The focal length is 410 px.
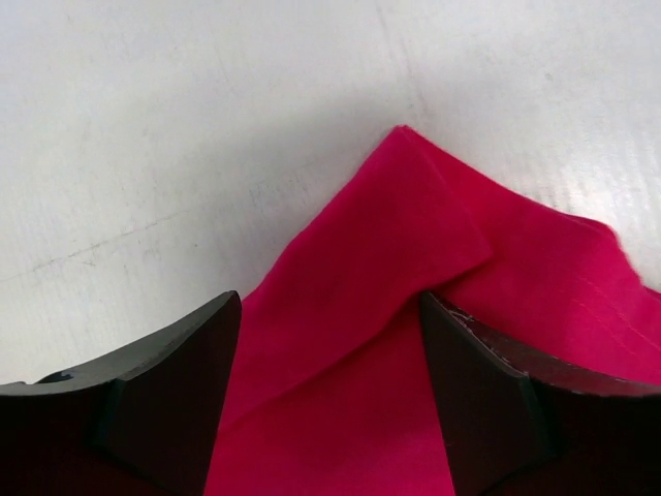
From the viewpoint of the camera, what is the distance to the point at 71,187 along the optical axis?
0.19 m

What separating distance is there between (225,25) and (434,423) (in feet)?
0.59

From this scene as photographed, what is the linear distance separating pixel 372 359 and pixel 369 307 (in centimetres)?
2.2

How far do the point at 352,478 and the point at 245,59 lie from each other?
0.18m

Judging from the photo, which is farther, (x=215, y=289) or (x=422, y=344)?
(x=215, y=289)

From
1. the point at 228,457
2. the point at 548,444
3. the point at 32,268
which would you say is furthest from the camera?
the point at 32,268

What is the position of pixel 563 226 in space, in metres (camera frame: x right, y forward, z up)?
(0.082, 0.143, 0.010)

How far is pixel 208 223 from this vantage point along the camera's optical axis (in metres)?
0.18

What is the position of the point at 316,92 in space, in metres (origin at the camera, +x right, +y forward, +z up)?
(-0.007, 0.163, 0.065)

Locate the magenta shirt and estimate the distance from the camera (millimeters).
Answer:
(394,311), 154 millimeters

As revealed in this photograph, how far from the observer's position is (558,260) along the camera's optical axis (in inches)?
5.63

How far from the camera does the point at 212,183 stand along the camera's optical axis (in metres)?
0.18

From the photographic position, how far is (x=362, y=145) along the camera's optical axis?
0.532 ft

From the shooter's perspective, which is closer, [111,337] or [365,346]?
[365,346]

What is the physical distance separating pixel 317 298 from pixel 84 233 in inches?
4.62

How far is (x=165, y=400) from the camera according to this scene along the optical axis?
3.41 inches

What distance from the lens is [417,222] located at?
15.0 cm

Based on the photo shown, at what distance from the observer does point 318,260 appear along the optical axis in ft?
0.52
